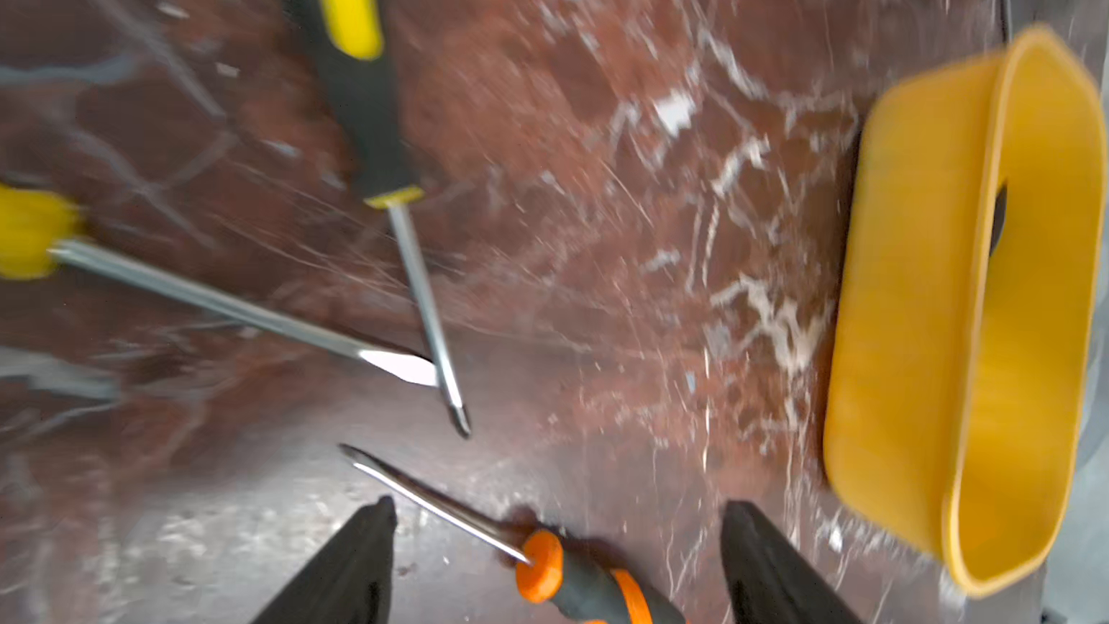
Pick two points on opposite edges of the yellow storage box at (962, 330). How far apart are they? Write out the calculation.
Actual size ≈ 20.4 cm
Opposite edges: (936, 554), (996, 54)
Apparent size = √((996 - 936)² + (554 - 54)²) = 504 px
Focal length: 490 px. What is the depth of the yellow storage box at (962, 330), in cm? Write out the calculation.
Distance from the camera = focal length · actual size / apparent size = 490 · 20.4 / 504 = 19.8 cm
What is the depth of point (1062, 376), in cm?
28.7
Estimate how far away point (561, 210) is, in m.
0.172
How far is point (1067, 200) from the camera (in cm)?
29.4
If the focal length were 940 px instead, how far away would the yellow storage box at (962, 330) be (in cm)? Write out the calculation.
Distance from the camera = focal length · actual size / apparent size = 940 · 20.4 / 504 = 38.0 cm
